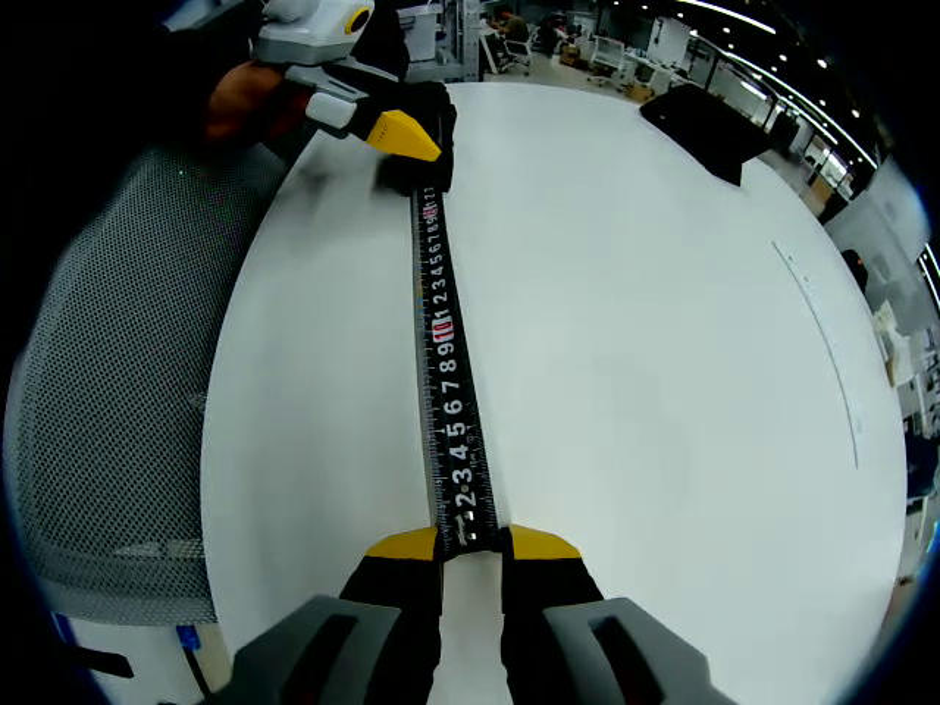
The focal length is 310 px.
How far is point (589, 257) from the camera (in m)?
0.189
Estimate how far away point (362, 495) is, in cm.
13.3
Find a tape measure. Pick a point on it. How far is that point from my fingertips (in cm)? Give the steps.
Where the fingertips would meet: at (482, 514), depth ~ 12.5 cm
Tape measure: at (456, 451), depth ~ 12.0 cm
Forward = object depth - fingertip depth = 12.0 - 12.5 = -0.5 cm
Right of the fingertips ~ -1.1 cm
Down from the fingertips ~ -3.1 cm
Distance = sqrt(forward**2 + right**2 + down**2) = sqrt((-0.5)**2 + (-1.1)**2 + (-3.1)**2) = 3.3 cm
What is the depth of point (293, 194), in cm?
22.9
